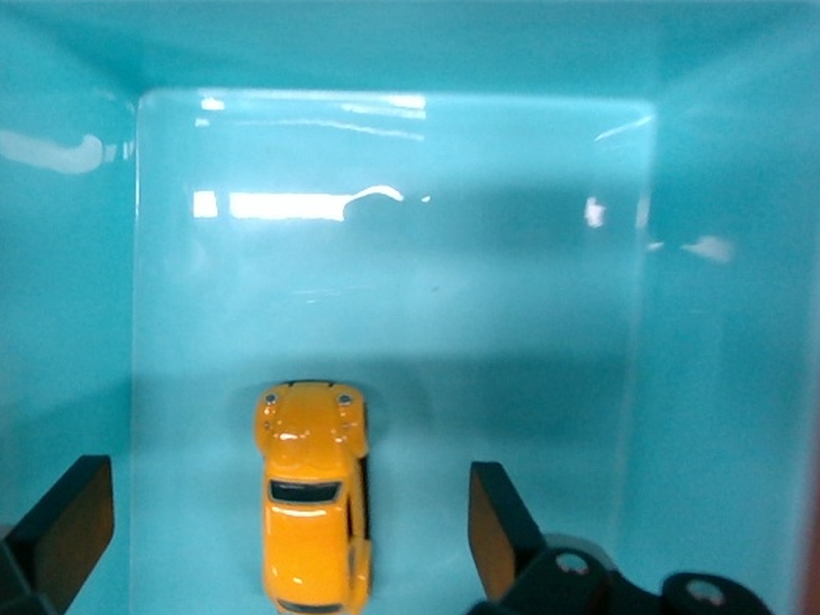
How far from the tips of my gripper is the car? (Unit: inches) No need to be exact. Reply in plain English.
It measures 3 in.

